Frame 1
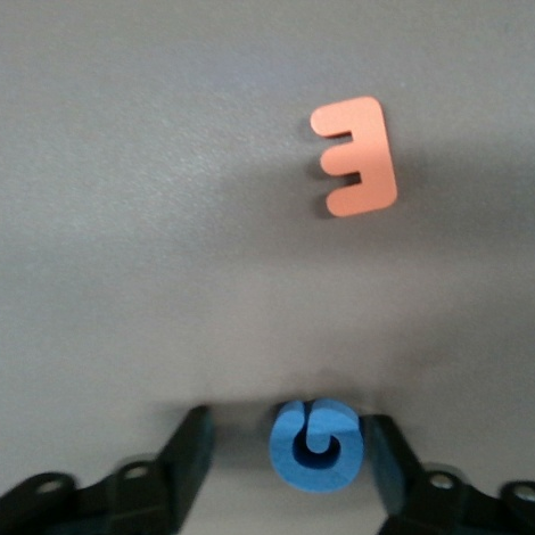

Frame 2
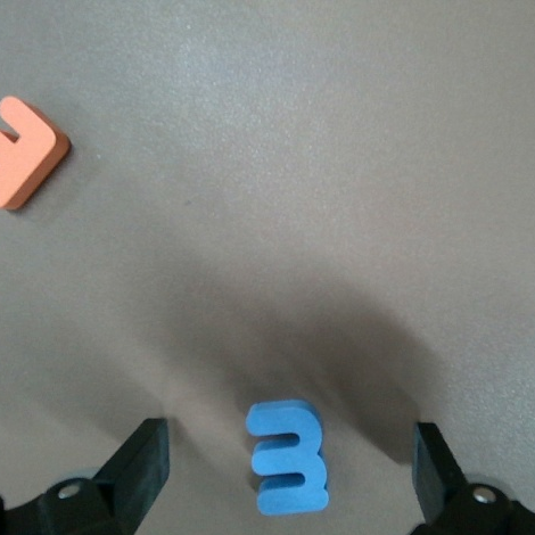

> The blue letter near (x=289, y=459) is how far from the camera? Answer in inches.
About 5.7 inches
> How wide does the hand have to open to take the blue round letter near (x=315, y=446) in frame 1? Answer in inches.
About 1.2 inches
